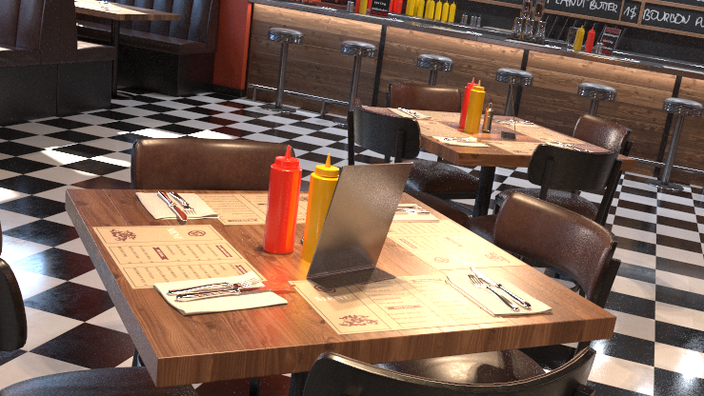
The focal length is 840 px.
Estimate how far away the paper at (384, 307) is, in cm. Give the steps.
Edge pixels: (290, 282), (502, 319)
Real size ≈ 43.0 cm
Apparent size = √((502 − 290)² + (319 − 282)²) = 215 px
Distance from the camera = focal length × real size ÷ apparent size = 840 × 43.0 ÷ 215 = 168.0 cm
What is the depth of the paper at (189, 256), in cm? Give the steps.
Edge pixels: (96, 228), (262, 285)
Real size ≈ 36.8 cm
Apparent size = √((262 − 96)² + (285 − 228)²) = 176 px
Distance from the camera = focal length × real size ÷ apparent size = 840 × 36.8 ÷ 176 = 175.6 cm
